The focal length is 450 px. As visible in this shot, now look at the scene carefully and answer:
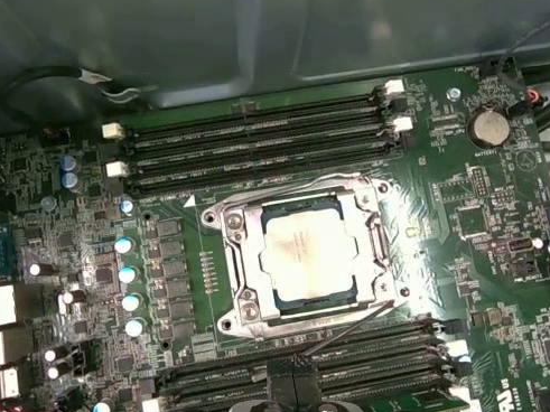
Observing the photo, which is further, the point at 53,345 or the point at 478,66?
the point at 478,66

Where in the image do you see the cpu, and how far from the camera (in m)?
(306,256), 0.226 m

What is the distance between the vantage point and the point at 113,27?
165mm

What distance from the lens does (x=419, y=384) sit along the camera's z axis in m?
0.221

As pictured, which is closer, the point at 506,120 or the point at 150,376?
the point at 150,376

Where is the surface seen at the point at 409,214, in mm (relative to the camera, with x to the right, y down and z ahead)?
(72, 5, 241)

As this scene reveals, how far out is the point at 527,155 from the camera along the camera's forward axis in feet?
0.825

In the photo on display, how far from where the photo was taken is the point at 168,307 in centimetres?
22.4

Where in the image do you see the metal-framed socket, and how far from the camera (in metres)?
(235, 268), 0.227 metres

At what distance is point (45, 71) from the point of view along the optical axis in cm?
18.0

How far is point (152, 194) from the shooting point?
0.231 metres

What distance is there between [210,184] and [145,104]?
55 mm

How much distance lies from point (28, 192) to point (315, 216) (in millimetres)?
151

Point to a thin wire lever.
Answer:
[352, 328]

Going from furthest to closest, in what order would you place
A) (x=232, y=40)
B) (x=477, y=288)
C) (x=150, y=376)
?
(x=477, y=288), (x=150, y=376), (x=232, y=40)

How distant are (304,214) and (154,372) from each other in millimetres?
110

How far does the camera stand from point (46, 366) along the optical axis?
0.706 ft

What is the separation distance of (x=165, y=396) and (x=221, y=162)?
0.388 ft

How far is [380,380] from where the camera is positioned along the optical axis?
22.2 centimetres

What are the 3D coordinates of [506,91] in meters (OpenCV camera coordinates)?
(0.133, -0.066, 0.256)
